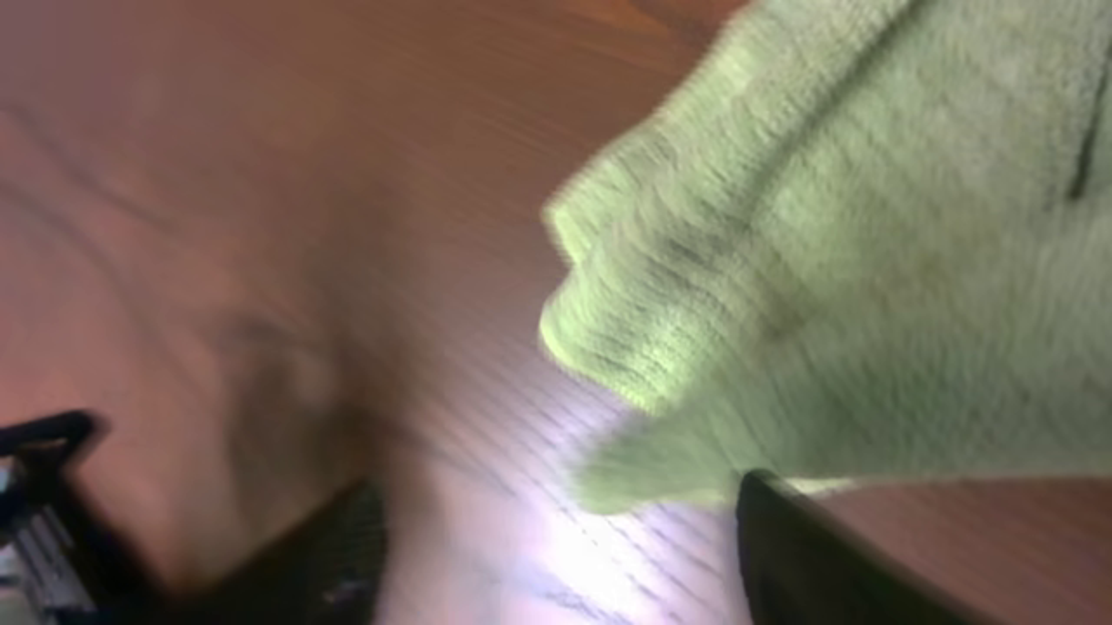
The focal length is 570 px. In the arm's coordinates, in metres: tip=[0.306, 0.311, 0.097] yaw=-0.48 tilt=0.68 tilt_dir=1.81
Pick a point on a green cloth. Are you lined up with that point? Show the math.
Green cloth: at (831, 297)
Where the gripper would land if lowered vertically: (695, 435)
Error right in the picture ≈ 0.041 m
Error up in the picture ≈ 0.043 m
Picture right, in the arm's axes = (cos(yaw), sin(yaw)) = (cos(-0.48), sin(-0.48)) = (0.887, -0.462)
Picture up, in the arm's axes = (-sin(yaw), cos(yaw)) = (0.462, 0.887)
Move = error right × picture right + error up × picture up = 0.041 × (0.887, -0.462) + 0.043 × (0.462, 0.887) = (0.056, 0.019) m
New position = tip + move = (0.306, 0.311) + (0.056, 0.019) = (0.362, 0.330) m
Distance to move = √(0.056² + 0.019²) = 0.059 m
Lined up (within 0.02 m)? 0.059 ≥ 0.02, so no
